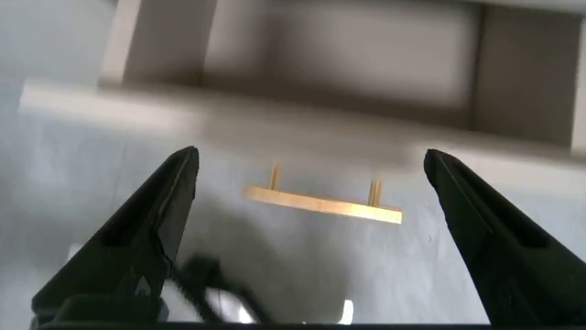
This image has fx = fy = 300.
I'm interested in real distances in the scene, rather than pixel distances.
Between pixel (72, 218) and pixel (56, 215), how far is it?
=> approximately 1.8 inches
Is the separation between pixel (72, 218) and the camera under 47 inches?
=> yes
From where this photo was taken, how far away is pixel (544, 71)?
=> approximately 9.3 inches
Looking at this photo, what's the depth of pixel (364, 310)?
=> approximately 27.0 inches
